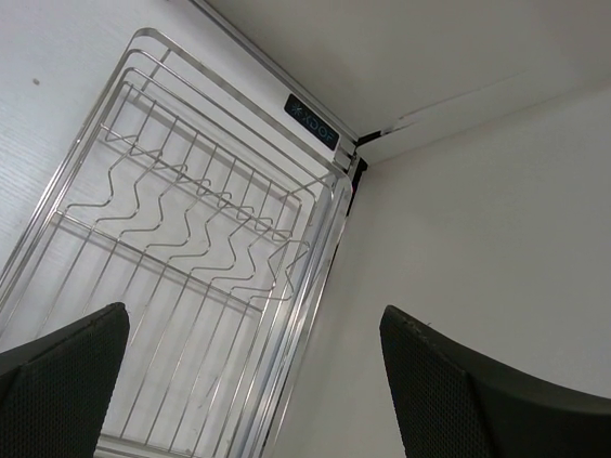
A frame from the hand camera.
Looking at the image, is the dish rack located at (185, 293) situated on the gripper's left or right? The dish rack located at (185, 293) is positioned to the gripper's left.
Going 400 millimeters along the direction the fingers point: short of the dish rack located at (185, 293) still? no
